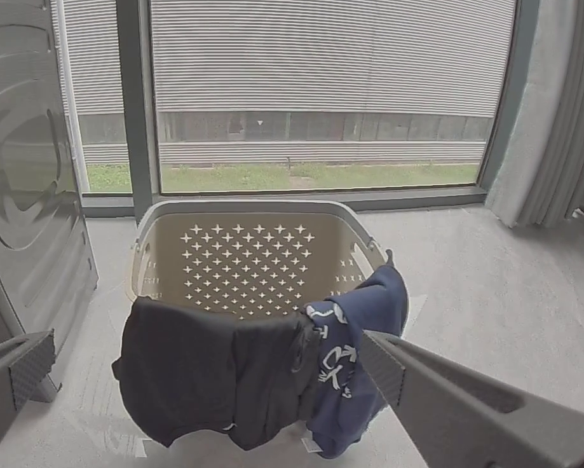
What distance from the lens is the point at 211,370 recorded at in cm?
40.8

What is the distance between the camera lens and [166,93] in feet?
3.062

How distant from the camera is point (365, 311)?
418 mm

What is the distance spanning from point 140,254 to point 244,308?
1.068ft

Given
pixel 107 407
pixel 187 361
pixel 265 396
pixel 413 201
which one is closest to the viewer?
pixel 187 361

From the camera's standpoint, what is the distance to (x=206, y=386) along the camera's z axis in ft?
1.387

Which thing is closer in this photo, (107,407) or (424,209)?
(107,407)

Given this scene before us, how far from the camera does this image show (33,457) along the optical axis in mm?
435

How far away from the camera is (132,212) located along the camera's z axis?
1.066 meters

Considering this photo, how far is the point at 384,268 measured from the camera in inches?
18.81

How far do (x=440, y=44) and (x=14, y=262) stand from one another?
141.3 cm

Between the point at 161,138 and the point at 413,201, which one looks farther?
the point at 413,201

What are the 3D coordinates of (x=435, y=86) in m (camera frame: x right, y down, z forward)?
(0.575, -0.530, 1.187)

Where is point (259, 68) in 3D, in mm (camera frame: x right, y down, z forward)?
(-85, -522, 973)

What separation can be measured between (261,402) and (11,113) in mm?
561

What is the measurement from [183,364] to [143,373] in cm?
5.3

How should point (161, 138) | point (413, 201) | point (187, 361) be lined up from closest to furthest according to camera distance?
point (187, 361) → point (161, 138) → point (413, 201)

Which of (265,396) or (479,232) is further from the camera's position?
(479,232)

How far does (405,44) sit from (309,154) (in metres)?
0.527

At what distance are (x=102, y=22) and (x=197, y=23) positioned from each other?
29.1 cm

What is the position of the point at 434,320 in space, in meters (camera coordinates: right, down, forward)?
(0.384, 0.234, 0.898)

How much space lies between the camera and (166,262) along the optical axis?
1.945 feet

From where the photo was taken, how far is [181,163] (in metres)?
1.091
